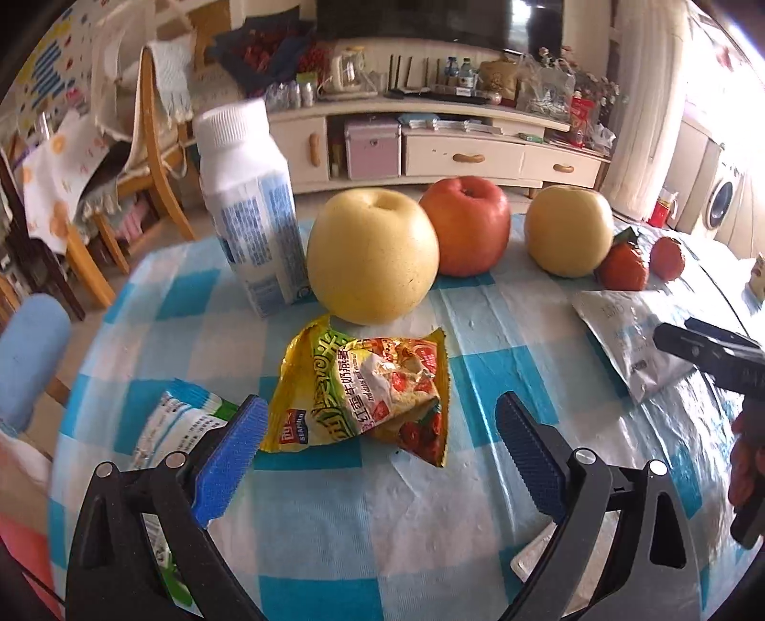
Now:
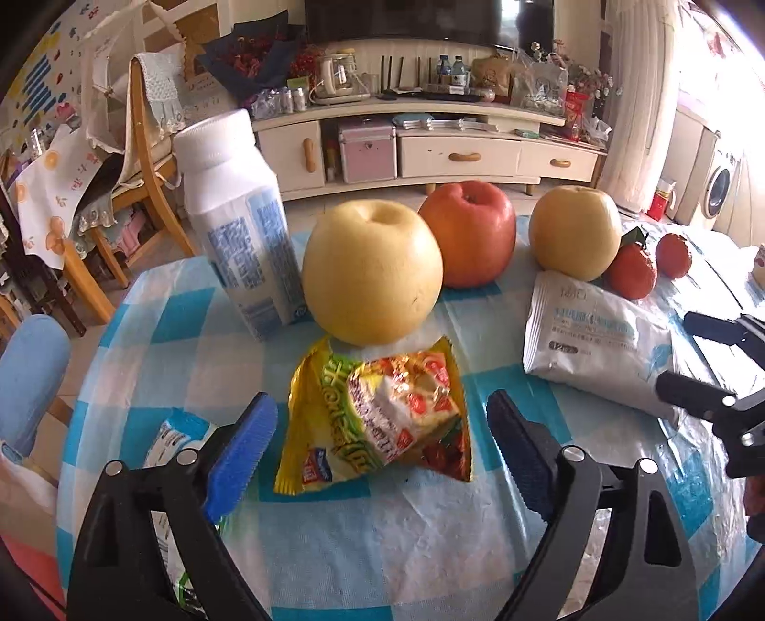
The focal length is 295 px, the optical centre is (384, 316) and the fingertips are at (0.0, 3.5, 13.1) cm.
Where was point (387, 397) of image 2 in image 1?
[371, 372]
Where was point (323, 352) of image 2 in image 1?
[321, 326]
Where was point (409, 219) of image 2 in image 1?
[409, 207]
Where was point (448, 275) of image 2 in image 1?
[444, 263]
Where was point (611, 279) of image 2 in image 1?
[603, 275]
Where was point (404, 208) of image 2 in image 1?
[405, 198]
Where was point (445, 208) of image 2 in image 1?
[443, 199]
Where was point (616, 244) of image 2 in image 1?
[607, 242]
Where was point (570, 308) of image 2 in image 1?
[561, 301]
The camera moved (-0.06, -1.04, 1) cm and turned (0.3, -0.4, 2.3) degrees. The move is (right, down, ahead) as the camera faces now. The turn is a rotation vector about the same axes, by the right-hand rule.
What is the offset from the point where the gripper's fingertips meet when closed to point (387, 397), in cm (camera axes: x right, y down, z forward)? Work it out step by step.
Same point in image 1: (371, 372)
Lens distortion: too large to triangulate
Depth ≈ 11.4 cm
Right of the camera ≈ 0.1 cm
Down from the camera ≈ 3.3 cm
Offset = (right, down, depth) - fingertips = (0.1, 3.3, 11.4) - (0.0, 3.5, 13.1) = (0.1, -0.2, -1.7) cm
Between the fingers? yes
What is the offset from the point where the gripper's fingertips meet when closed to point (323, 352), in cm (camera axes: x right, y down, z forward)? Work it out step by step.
Same point in image 1: (321, 326)
Lens distortion: small
Without the rotation = (321, 326) rotated by (-0.3, 0.4, -2.3) degrees = (324, 330)
Disparity in y = 330 - 352 = -22 px
Pixels from centre = 330 - 316 = 14 px
Depth = (focal length · move down - pixels from centre · move ahead) / disparity = (295 · (-1.04) - 14 · 1) / (-22) = (-306.8 - 14) / (-22) = -320.8 / (-22) = 14.6 cm
Right of the camera = (x - centre x) · depth / focal length = (323 - 384) · 14.6 / 295 = -3.0 cm
Down from the camera = (y - centre y) · depth / focal length = (352 - 316) · 14.6 / 295 = 1.8 cm
Offset = (right, down, depth) - fingertips = (-3.0, 1.8, 14.6) - (0.0, 3.5, 13.1) = (-3.0, -1.7, 1.5) cm
Between the fingers? no
